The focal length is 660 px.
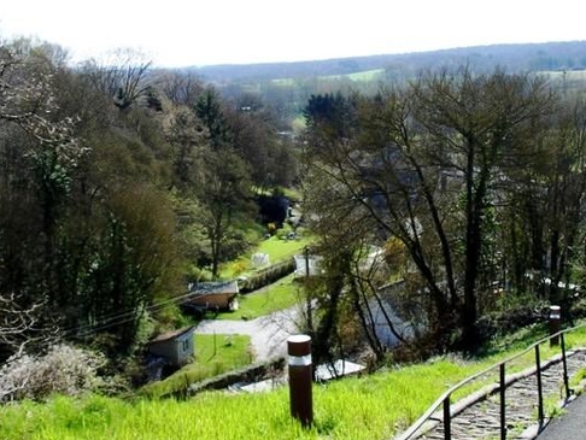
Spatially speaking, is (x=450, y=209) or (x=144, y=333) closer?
(x=450, y=209)

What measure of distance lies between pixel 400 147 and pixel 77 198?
1742 centimetres

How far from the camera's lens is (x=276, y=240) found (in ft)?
203

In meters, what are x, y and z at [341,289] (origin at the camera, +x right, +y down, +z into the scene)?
(1.81, 2.59, 24.62)

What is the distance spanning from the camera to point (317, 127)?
23.6 meters

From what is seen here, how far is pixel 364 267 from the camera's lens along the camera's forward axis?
26.2 m

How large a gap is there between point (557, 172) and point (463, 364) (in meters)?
12.7

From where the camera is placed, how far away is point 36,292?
2772 centimetres

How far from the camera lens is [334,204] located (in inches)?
846

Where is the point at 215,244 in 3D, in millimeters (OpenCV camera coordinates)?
(-5755, 1779, 49372)

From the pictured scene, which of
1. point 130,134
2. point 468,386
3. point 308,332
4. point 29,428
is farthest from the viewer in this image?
point 130,134

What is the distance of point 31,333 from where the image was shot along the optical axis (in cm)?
2164

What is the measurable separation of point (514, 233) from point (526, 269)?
1.69 m

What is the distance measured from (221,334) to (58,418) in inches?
1342

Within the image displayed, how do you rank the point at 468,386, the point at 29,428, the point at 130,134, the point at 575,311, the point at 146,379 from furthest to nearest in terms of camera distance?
1. the point at 130,134
2. the point at 146,379
3. the point at 575,311
4. the point at 468,386
5. the point at 29,428

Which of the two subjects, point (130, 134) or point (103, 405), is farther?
point (130, 134)

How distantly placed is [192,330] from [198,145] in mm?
18653

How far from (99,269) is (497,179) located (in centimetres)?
1892

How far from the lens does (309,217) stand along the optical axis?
23767 mm

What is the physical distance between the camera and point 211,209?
1890 inches

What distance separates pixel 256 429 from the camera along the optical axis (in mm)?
5812

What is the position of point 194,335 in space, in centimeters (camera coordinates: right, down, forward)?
(-592, 698, 4043)

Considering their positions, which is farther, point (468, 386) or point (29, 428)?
point (468, 386)
